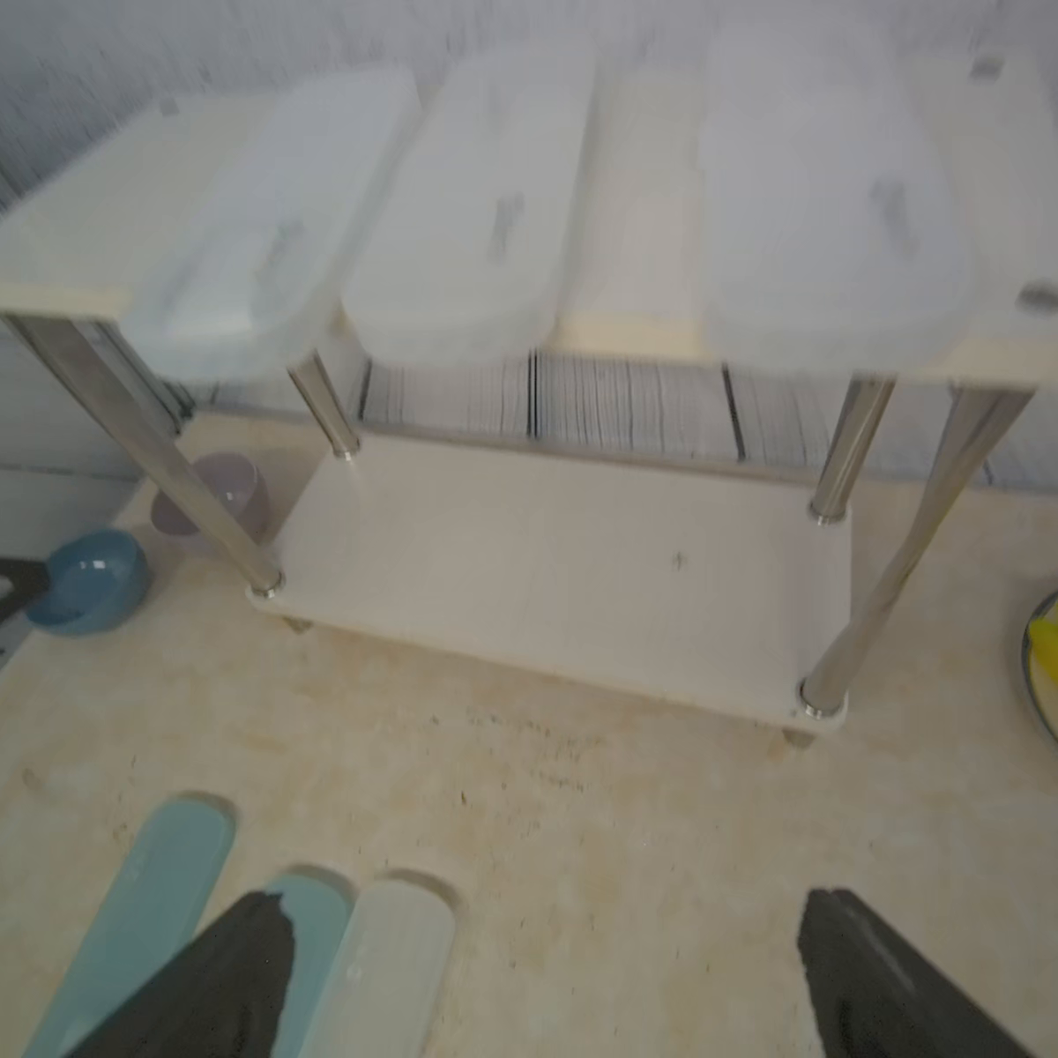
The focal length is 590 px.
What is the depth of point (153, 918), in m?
0.44
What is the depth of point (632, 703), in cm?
48.9
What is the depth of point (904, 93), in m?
0.22
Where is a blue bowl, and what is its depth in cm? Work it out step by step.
Position in the image: (101, 575)
Edge pixels: (72, 635), (115, 530)
Apparent size = √((115 - 72)² + (635 - 530)²) = 113 px
Real size ≈ 12.1 cm
Depth = focal length · real size / apparent size = 590 · 12.1 / 113 = 63.2 cm
